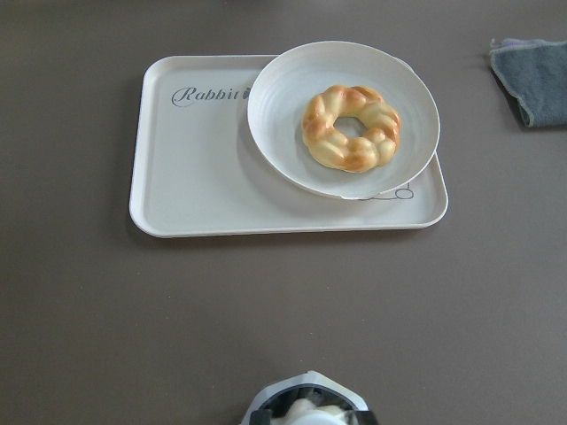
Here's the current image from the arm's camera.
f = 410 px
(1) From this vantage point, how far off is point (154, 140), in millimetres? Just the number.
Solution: 430
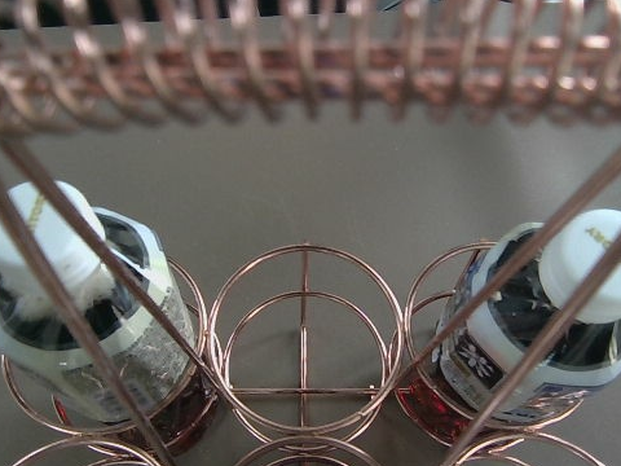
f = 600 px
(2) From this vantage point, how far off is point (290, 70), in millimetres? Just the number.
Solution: 103
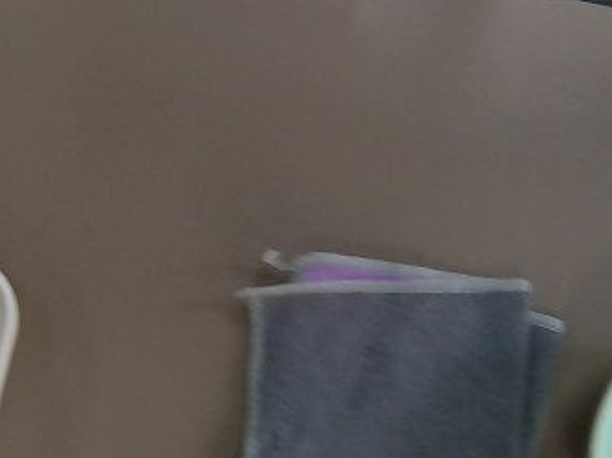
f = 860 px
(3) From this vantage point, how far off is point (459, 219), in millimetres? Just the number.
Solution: 402
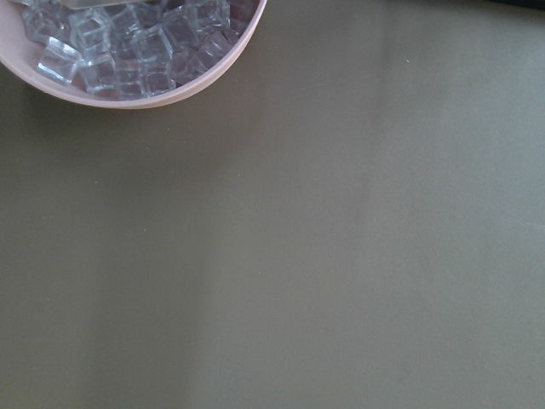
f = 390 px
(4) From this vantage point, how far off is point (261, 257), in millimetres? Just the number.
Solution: 339
